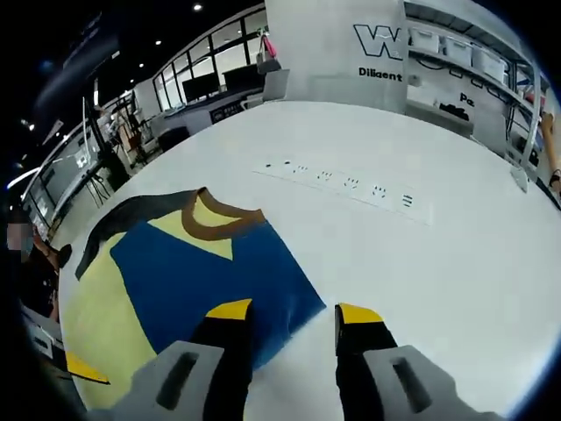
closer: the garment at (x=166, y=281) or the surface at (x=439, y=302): The surface at (x=439, y=302)
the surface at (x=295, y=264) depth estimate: 6.6 inches
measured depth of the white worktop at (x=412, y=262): 6.0 inches
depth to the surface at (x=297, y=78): 74.7 inches
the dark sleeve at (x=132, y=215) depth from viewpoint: 10.0 inches
